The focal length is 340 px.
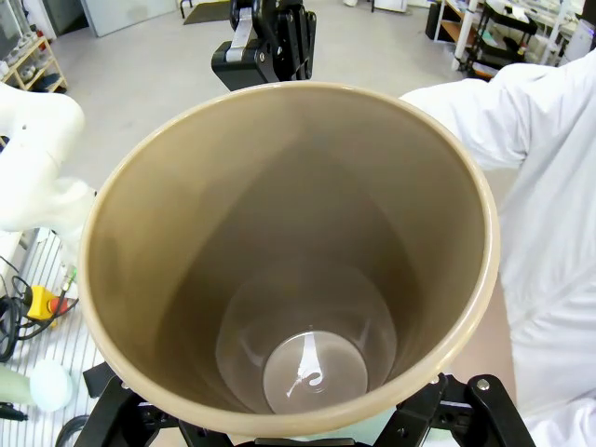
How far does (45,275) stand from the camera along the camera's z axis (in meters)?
0.674

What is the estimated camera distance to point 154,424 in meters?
0.086

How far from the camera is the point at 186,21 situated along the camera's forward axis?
9.583 feet

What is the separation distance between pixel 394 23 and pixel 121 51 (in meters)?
2.699

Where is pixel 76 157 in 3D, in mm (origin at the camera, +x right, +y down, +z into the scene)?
(-1560, -509, 1942)

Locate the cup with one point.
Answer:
(290, 262)

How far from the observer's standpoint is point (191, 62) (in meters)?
2.442

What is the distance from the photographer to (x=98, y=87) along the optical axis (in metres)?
2.381

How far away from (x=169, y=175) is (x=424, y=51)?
3.019 metres

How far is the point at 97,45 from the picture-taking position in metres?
2.881

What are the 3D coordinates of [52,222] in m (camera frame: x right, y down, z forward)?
(-0.426, -0.016, 0.467)

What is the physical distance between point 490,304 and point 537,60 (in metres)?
2.802

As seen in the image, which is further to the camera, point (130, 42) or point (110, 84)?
point (130, 42)

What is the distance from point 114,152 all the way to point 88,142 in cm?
30.8

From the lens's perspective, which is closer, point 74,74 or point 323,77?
point 323,77

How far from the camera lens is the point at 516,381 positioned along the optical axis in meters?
0.413

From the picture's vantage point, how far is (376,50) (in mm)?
2458

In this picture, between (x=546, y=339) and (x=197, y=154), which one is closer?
(x=197, y=154)
